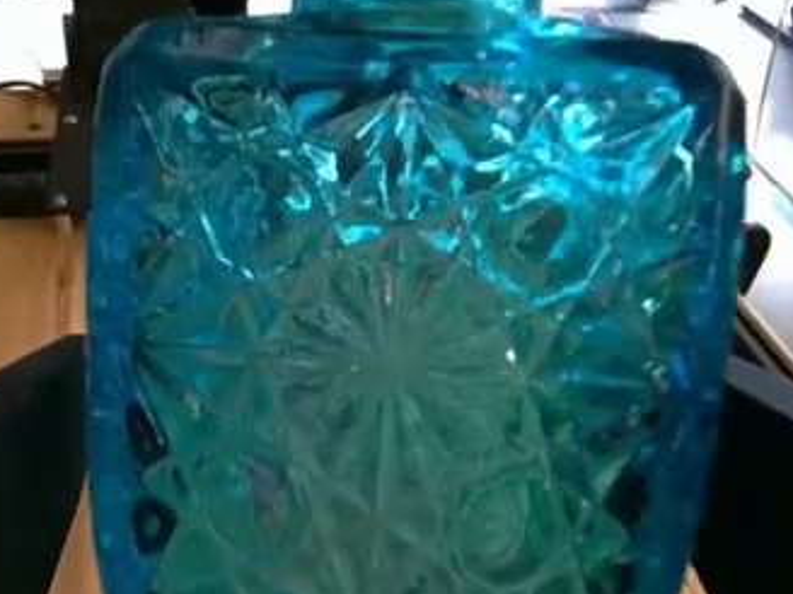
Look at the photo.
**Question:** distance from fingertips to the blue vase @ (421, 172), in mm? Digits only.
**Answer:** 42

